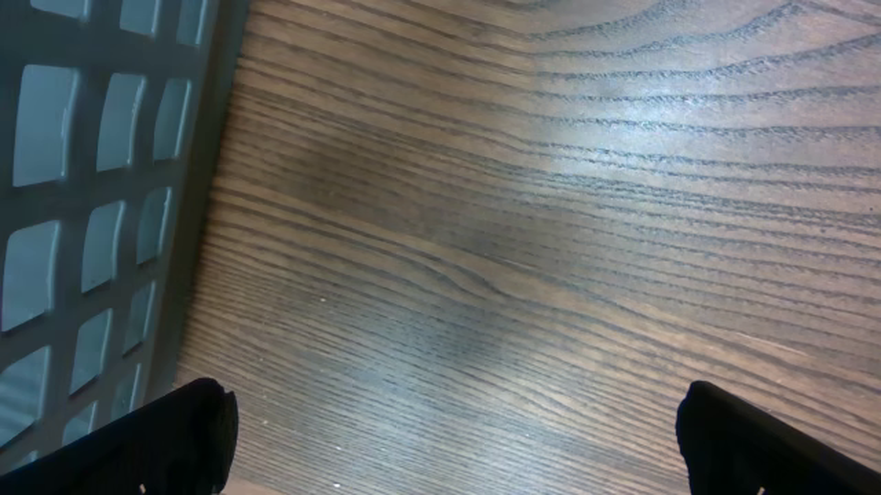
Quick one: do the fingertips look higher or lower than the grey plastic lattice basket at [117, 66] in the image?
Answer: Lower
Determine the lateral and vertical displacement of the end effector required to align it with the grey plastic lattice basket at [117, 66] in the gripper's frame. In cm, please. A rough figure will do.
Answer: Left: 8 cm; up: 6 cm
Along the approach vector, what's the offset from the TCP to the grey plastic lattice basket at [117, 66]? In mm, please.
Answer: Roughly 44 mm
